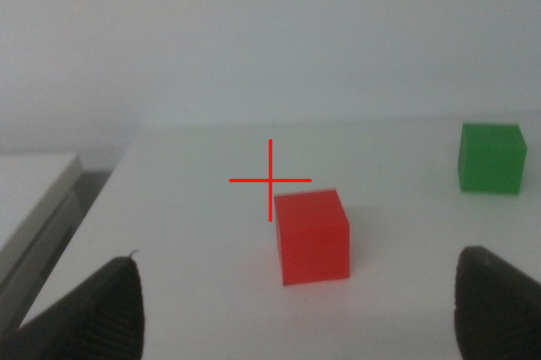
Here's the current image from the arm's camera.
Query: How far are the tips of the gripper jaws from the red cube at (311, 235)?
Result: 24.7 cm
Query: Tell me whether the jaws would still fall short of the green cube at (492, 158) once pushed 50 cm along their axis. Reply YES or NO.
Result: NO
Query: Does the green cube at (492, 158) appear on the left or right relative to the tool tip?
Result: right
